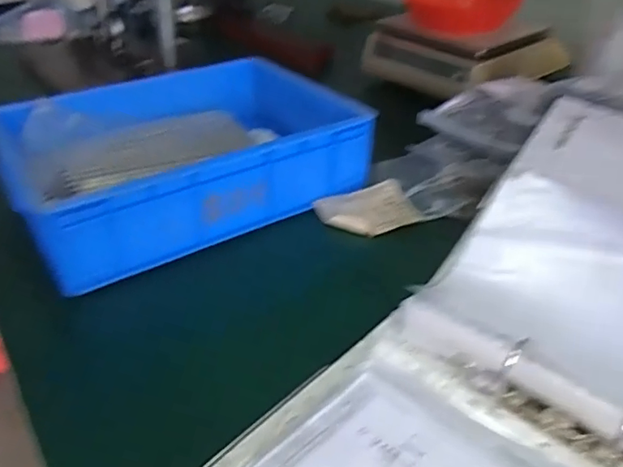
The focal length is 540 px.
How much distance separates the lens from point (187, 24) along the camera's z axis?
1242mm

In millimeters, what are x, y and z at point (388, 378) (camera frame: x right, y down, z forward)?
(64, 121, 453)

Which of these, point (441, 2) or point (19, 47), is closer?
point (441, 2)

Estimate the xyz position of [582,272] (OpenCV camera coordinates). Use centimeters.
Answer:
(26.2, 3.8, 52.5)

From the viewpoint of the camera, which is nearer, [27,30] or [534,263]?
[534,263]

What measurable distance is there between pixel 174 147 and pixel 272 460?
493mm

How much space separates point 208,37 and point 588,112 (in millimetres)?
898

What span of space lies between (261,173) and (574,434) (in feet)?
1.343

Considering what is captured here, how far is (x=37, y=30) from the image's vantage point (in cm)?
123.3

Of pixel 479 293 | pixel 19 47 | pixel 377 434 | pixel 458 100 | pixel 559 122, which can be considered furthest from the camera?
pixel 19 47

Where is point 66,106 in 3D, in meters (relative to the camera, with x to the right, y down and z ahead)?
(-0.319, -0.165, 0.704)

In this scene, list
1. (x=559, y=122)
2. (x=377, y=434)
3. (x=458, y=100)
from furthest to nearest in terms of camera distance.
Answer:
(x=458, y=100) → (x=559, y=122) → (x=377, y=434)

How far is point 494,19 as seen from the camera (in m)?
0.956

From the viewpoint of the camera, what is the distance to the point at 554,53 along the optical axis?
0.923 meters

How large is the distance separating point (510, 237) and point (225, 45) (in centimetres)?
92.9

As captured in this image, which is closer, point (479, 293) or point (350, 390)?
point (350, 390)

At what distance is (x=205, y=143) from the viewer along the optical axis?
2.575 feet

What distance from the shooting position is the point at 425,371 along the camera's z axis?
45.8cm

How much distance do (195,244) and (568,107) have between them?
0.455m

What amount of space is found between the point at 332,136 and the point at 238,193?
13.1cm

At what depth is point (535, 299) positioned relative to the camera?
0.530 metres

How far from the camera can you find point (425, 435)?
0.409m

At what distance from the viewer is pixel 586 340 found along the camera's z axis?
1.646 feet
